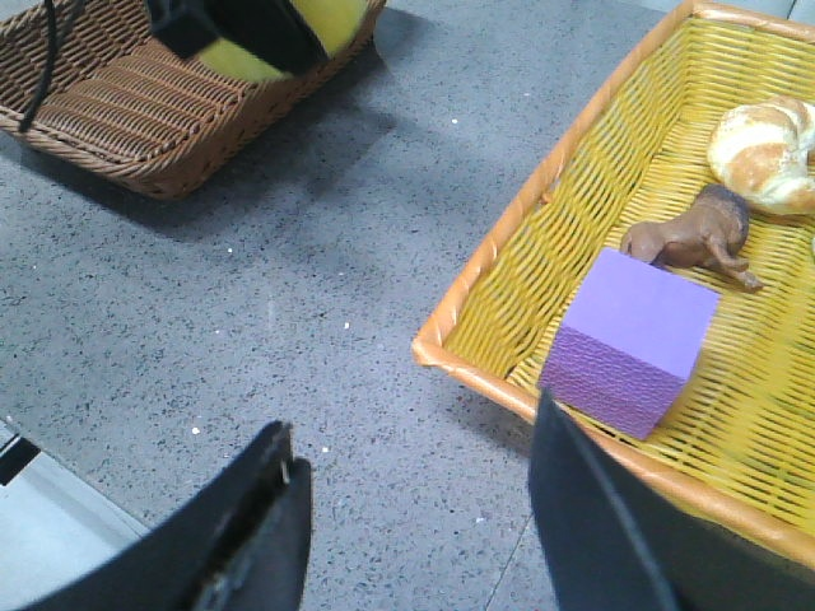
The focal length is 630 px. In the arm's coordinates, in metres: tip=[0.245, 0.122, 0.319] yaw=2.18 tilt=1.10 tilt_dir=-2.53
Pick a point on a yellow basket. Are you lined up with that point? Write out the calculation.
Yellow basket: pixel (510, 293)
Spot straight below the gripper: below the image
Gap right in the image ≈ 0.051 m
Gap up in the image ≈ 0.176 m
Image right, in the arm's axes = (cos(yaw), sin(yaw)) = (cos(2.18), sin(2.18)) = (-0.572, 0.820)
Image up, in the arm's axes = (-sin(yaw), cos(yaw)) = (-0.820, -0.572)
Move = gap right * image right + gap up * image up = 0.051 * (-0.572, 0.820) + 0.176 * (-0.820, -0.572) = (-0.173, -0.059) m
Goal = tip + move = (0.245, 0.122) + (-0.173, -0.059) = (0.072, 0.063) m
Distance to move = sqrt((-0.173)^2 + (-0.059)^2) = 0.183 m
Lined up (within 0.02 m)? 0.183 >= 0.02, so no
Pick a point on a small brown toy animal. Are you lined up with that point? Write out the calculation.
Small brown toy animal: pixel (694, 234)
Spot straight below the gripper: below the image
Gap right in the image ≈ 0.169 m
Gap up in the image ≈ 0.227 m
Image right, in the arm's axes = (cos(yaw), sin(yaw)) = (cos(2.18), sin(2.18)) = (-0.572, 0.820)
Image up, in the arm's axes = (-sin(yaw), cos(yaw)) = (-0.820, -0.572)
Move = gap right * image right + gap up * image up = 0.169 * (-0.572, 0.820) + 0.227 * (-0.820, -0.572) = (-0.283, 0.009) m
Goal = tip + move = (0.245, 0.122) + (-0.283, 0.009) = (-0.038, 0.131) m
Distance to move = sqrt((-0.283)^2 + 0.009^2) = 0.283 m
Lined up (within 0.02 m)? 0.283 >= 0.02, so no
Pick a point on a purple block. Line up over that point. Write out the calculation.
Purple block: pixel (630, 336)
Spot straight below the gripper: below the image
Gap right in the image ≈ 0.098 m
Gap up in the image ≈ 0.124 m
Image right, in the arm's axes = (cos(yaw), sin(yaw)) = (cos(2.18), sin(2.18)) = (-0.572, 0.820)
Image up, in the arm's axes = (-sin(yaw), cos(yaw)) = (-0.820, -0.572)
Move = gap right * image right + gap up * image up = 0.098 * (-0.572, 0.820) + 0.124 * (-0.820, -0.572) = (-0.158, 0.009) m
Goal = tip + move = (0.245, 0.122) + (-0.158, 0.009) = (0.087, 0.131) m
Distance to move = sqrt((-0.158)^2 + 0.009^2) = 0.158 m
Already lined up (within 0.02 m)? 0.158 >= 0.02, so no
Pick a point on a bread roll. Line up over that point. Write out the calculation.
Bread roll: pixel (764, 153)
Spot straight below the gripper: below the image
Gap right in the image ≈ 0.225 m
Gap up in the image ≈ 0.280 m
Image right, in the arm's axes = (cos(yaw), sin(yaw)) = (cos(2.18), sin(2.18)) = (-0.572, 0.820)
Image up, in the arm's axes = (-sin(yaw), cos(yaw)) = (-0.820, -0.572)
Move = gap right * image right + gap up * image up = 0.225 * (-0.572, 0.820) + 0.280 * (-0.820, -0.572) = (-0.358, 0.024) m
Goal = tip + move = (0.245, 0.122) + (-0.358, 0.024) = (-0.113, 0.146) m
Distance to move = sqrt((-0.358)^2 + 0.024^2) = 0.359 m
Already lined up (within 0.02 m)? 0.359 >= 0.02, so no
